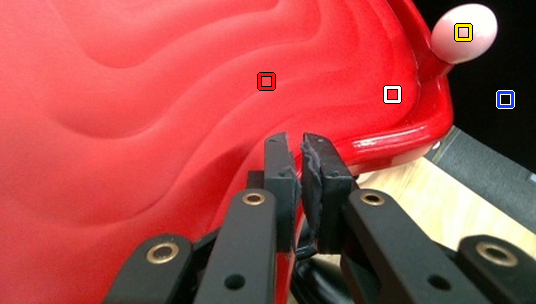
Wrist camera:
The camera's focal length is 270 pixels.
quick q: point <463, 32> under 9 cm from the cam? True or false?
False.
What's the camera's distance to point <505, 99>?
~102.9 cm.
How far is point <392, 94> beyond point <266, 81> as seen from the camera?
~4.2 cm.
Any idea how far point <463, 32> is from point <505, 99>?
~118.3 cm.
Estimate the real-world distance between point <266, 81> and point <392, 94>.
~9.1 cm.
